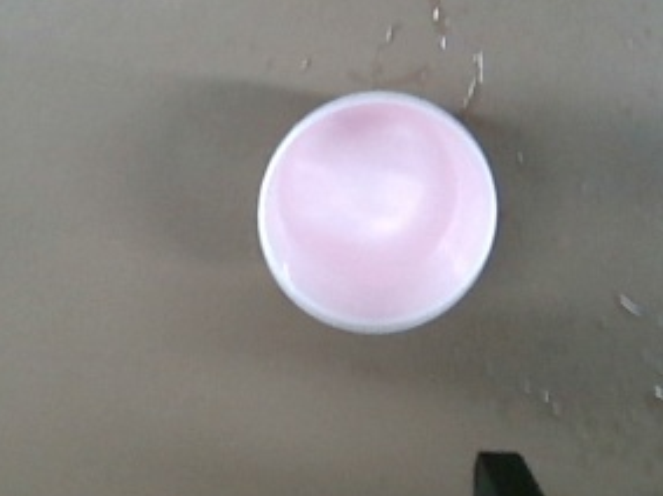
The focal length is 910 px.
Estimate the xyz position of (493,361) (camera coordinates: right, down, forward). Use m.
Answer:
(0.068, 0.047, 0.399)

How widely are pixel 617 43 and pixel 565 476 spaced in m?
0.187

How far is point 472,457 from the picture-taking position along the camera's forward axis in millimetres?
409

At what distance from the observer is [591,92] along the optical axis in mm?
371

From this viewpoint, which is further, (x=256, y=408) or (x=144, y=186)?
(x=256, y=408)

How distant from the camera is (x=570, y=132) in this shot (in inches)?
14.75

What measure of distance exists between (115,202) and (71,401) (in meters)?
0.091

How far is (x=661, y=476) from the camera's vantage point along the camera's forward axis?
0.415 metres

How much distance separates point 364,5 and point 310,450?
0.192 meters

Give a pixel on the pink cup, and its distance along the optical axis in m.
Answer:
(378, 211), 0.339 m

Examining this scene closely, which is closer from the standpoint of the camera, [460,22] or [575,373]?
[460,22]

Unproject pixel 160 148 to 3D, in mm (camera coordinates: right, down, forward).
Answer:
(-70, -41, 368)

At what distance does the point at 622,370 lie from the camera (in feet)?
1.320

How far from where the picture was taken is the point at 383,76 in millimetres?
366

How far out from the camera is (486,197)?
0.984 feet

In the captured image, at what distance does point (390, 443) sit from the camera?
0.406 metres

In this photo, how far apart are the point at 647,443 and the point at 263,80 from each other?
228mm
